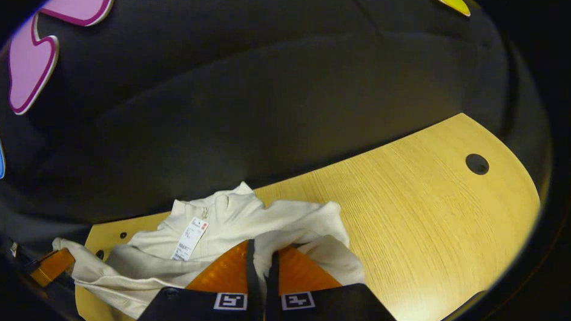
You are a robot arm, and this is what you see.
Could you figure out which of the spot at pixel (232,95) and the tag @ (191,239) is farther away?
the tag @ (191,239)
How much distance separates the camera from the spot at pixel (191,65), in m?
0.135 metres
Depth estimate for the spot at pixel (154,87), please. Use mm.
137 millimetres
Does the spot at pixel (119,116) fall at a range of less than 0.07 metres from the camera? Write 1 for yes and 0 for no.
0
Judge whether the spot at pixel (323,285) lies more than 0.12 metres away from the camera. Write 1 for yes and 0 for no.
0
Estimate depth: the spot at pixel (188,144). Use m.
0.213 metres
